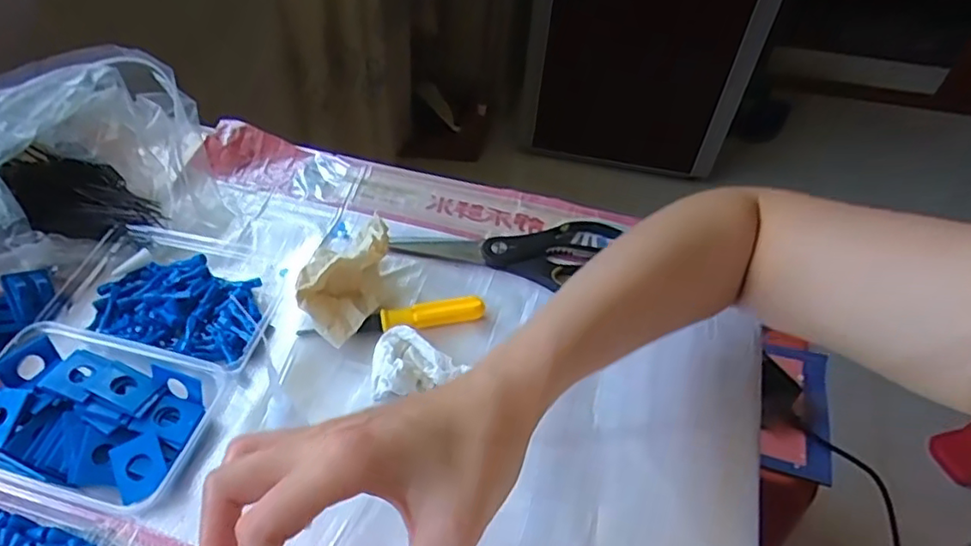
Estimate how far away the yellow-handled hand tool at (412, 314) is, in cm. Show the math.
Edges: (359, 326), (485, 307)
Actual size across the line of sight: about 9.7 cm
Size in pixels = sqrt((485 - 359)^2 + (326 - 307)^2) = 127 px
Focal length: about 620 px
Depth = focal length * actual size / size in pixels = 620 * 9.7 / 127 = 47.4 cm
